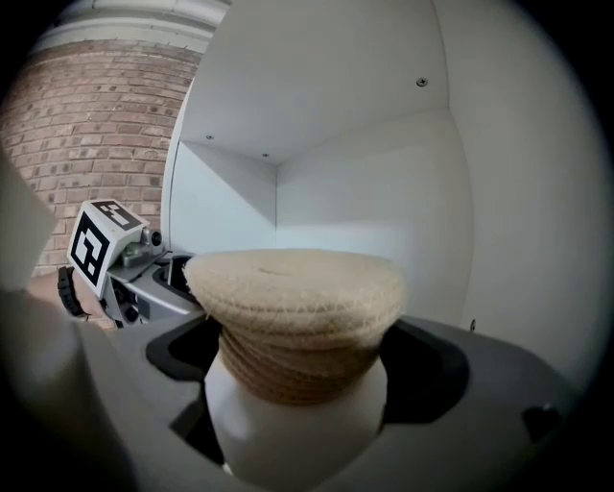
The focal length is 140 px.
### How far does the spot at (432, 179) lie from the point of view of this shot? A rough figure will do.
14 cm

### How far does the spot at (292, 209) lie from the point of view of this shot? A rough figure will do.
33 cm

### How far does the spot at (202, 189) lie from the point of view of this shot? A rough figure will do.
24 cm

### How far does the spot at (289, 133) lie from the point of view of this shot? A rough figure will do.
23 cm

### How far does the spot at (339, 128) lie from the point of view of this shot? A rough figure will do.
21 cm

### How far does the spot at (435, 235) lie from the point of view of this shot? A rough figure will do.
15 cm

